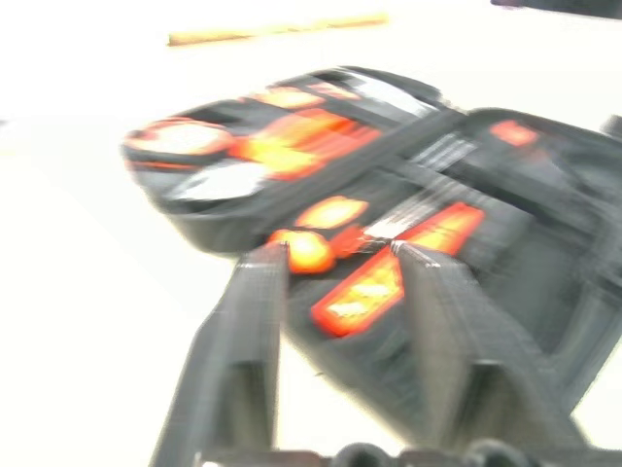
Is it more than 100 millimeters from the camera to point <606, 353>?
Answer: Yes.
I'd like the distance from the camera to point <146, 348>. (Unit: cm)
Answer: About 16.2 centimeters.
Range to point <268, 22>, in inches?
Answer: About 21.9 inches.
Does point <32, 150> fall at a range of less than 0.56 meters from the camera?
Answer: Yes.
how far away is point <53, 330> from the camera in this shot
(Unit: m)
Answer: About 0.170 meters.
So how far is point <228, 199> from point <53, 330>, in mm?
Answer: About 101 millimeters.
